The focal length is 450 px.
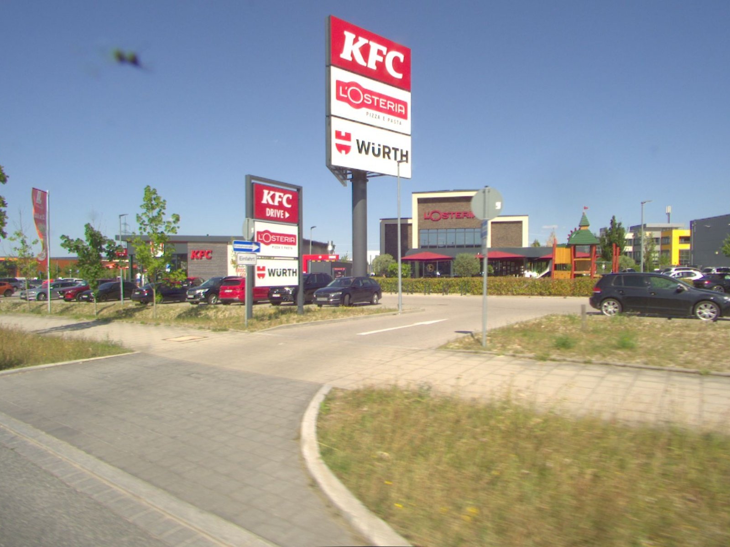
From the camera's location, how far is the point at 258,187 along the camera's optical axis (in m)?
14.4

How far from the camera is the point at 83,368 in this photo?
7.70 m

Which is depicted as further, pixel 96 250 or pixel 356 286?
pixel 96 250

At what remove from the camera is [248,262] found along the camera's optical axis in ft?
40.7

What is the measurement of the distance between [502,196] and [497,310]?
1152 centimetres

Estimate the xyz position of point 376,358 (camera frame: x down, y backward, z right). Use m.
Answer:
(1.43, -7.74, 0.20)

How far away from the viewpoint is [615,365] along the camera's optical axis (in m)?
6.54

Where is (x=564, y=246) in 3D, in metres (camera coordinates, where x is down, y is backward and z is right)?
(-1.66, -29.15, 13.00)

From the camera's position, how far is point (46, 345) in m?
10.1

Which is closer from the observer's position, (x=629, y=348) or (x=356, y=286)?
(x=629, y=348)

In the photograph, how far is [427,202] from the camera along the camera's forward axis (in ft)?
154

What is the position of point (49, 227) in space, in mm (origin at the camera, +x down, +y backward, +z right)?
(-2497, -25278, -17664)

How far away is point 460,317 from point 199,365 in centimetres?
1003

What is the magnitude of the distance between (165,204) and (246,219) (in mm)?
9060

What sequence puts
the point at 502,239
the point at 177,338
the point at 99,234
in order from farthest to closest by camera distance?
the point at 502,239 > the point at 99,234 > the point at 177,338

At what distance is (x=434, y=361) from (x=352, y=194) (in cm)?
3012

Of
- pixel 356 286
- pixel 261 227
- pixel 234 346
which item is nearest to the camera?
pixel 234 346

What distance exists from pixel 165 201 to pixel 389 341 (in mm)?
15997

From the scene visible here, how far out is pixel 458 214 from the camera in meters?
46.1

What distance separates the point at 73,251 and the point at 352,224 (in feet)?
64.0

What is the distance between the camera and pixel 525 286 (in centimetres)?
2778

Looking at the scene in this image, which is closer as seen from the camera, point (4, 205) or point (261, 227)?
point (4, 205)

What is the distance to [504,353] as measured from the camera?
25.1ft
